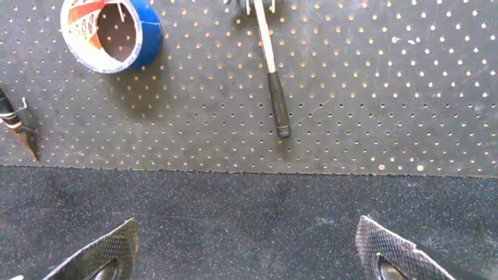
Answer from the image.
How far must I translate sideways so my jaws align with the tape roll near x=110, y=27 in metres? Answer: left: 0.176
The pegboard near x=386, y=62 left of the gripper? Answer: no
In this picture, how far from the camera is the pegboard near x=386, y=62 in metres? Leave out the unit. Answer: 0.298
0.4 metres forward along the gripper axis — would that still leave it short of the tape roll near x=110, y=27? Answer: no
